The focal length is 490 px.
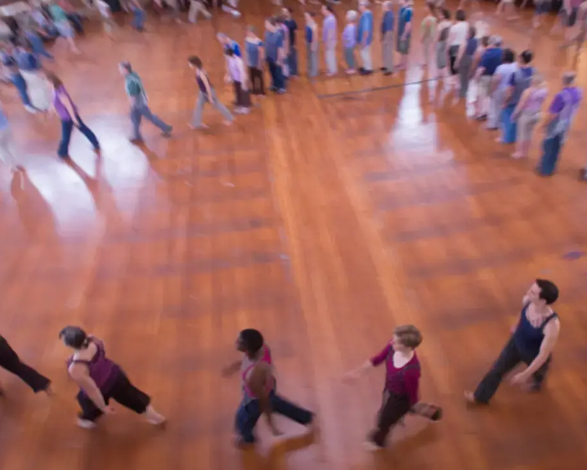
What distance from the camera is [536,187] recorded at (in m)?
6.26

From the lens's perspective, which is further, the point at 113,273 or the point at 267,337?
the point at 113,273

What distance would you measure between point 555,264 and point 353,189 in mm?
2561

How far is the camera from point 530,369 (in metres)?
3.43

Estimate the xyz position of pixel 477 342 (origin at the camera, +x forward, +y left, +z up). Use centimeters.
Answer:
(453, -170, -98)

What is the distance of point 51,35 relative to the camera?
12.2 meters

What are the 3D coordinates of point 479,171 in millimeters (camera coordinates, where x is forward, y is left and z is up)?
(6623, -2568, 878)

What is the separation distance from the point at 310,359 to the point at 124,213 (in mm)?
3401

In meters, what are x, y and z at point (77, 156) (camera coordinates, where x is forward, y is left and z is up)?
(7.72, 3.38, 1.25)

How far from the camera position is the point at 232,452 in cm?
396

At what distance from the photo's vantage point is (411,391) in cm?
333

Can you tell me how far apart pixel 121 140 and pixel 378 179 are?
14.0 feet

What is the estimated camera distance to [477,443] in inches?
152

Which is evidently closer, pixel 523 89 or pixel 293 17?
pixel 523 89

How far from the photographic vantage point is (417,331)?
3.10 metres

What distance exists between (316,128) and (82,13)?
10271 millimetres

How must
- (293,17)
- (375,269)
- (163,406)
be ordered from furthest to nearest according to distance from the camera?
(293,17) → (375,269) → (163,406)

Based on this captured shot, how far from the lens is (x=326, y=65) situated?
32.1ft

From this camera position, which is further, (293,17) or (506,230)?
(293,17)

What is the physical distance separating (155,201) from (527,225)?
473cm

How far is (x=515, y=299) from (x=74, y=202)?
5.66 metres

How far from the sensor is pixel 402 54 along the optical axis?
9.25 metres

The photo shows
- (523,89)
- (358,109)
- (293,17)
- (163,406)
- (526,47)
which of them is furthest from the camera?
(293,17)
